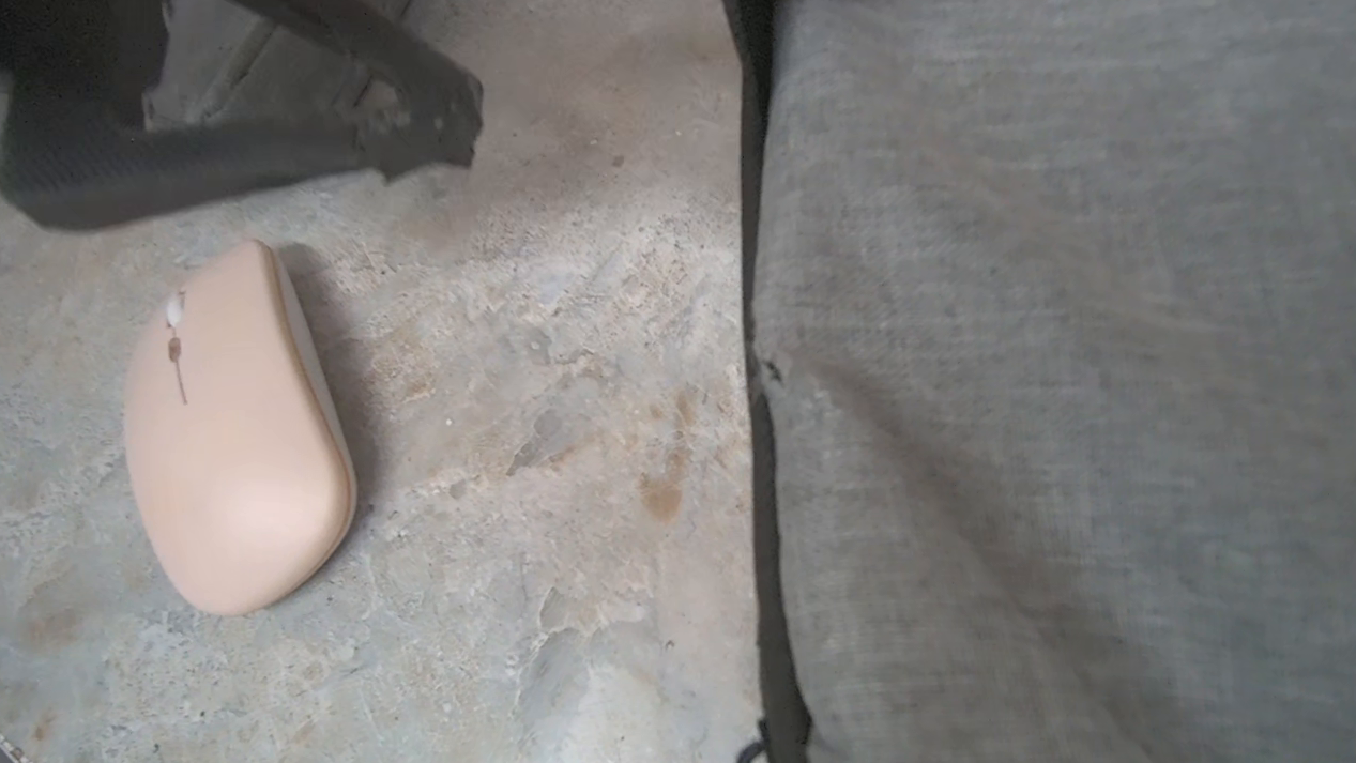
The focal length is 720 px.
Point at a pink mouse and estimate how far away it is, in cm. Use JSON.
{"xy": [232, 438], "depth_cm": 18.7}
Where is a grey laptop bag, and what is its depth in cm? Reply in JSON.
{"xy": [1335, 392], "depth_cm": 11.0}
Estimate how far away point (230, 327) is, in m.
0.200
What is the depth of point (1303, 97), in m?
0.122
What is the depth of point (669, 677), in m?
0.157
